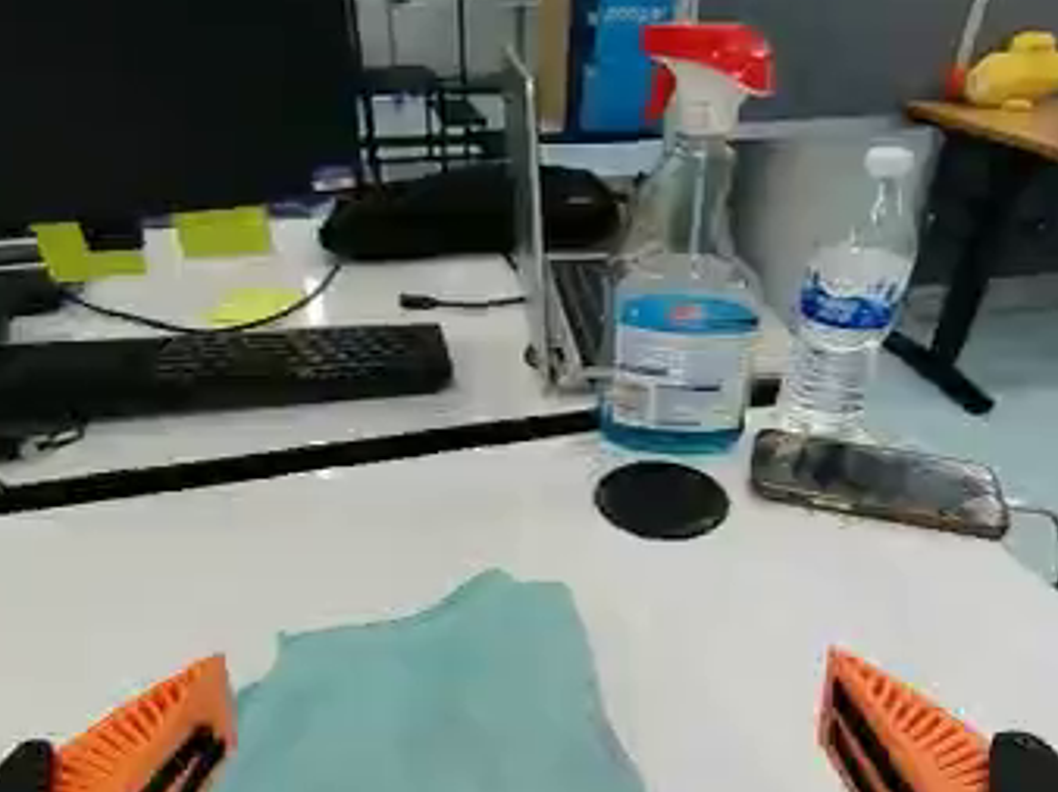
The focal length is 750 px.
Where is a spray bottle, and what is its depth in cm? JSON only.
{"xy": [687, 295], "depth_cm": 48.2}
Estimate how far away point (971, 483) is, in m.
0.500
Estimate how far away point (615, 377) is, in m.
0.527
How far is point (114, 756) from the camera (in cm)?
13.7
